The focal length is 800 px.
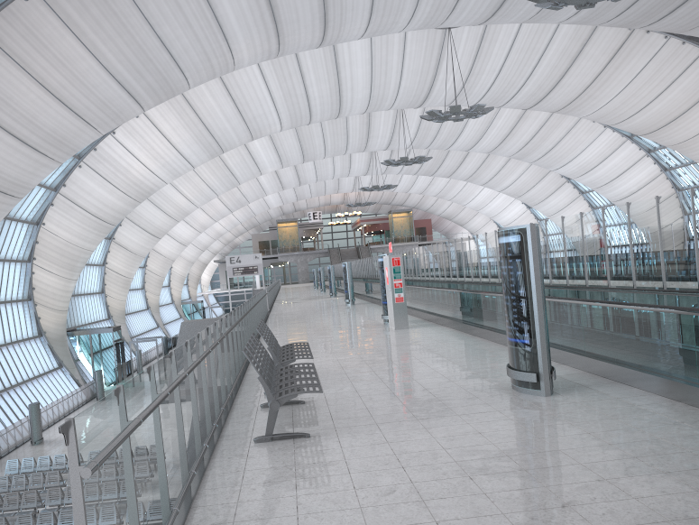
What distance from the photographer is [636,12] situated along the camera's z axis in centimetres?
3446

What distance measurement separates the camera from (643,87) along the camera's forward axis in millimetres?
48737

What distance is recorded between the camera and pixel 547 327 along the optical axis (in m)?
8.75

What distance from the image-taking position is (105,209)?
157 ft

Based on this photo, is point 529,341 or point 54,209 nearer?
point 529,341

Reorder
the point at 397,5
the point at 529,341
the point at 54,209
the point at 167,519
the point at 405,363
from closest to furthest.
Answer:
1. the point at 167,519
2. the point at 529,341
3. the point at 405,363
4. the point at 397,5
5. the point at 54,209

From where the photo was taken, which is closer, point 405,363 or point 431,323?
point 405,363

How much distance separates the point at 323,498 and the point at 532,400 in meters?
3.63

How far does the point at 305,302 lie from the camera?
42.7 metres

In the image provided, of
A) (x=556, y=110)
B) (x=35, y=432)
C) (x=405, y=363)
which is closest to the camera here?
(x=405, y=363)

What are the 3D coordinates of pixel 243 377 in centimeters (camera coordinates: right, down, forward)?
(-168, 181, 1260)

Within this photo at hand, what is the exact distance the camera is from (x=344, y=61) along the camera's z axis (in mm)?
45167

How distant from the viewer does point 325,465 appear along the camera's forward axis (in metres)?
6.49

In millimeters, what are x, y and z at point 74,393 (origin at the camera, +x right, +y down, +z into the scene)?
(-15747, 7516, 45788)

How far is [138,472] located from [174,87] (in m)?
30.1

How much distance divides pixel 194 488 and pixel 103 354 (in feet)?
163

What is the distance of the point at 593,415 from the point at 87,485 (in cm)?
532

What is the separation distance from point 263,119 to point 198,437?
1692 inches

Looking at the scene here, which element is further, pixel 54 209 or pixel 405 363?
pixel 54 209

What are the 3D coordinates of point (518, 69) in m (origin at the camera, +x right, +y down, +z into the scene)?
(10.06, -11.53, 47.73)

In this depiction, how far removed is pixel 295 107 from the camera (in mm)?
48344

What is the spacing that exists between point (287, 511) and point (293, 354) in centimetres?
570

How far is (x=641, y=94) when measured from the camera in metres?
49.2
